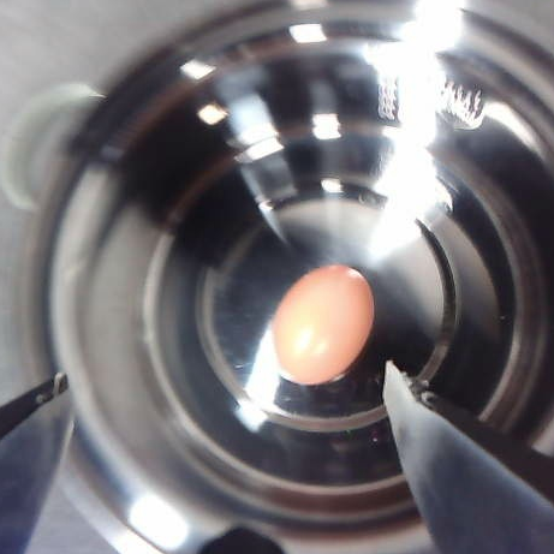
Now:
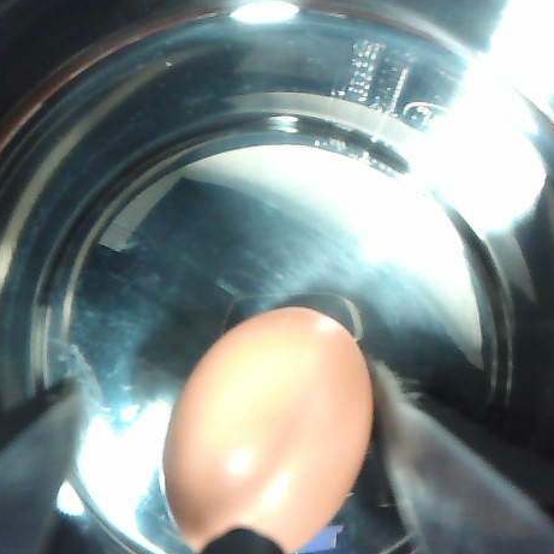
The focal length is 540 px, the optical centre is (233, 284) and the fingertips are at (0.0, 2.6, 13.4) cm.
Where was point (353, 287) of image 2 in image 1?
[366, 265]
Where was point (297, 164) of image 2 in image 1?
[336, 210]
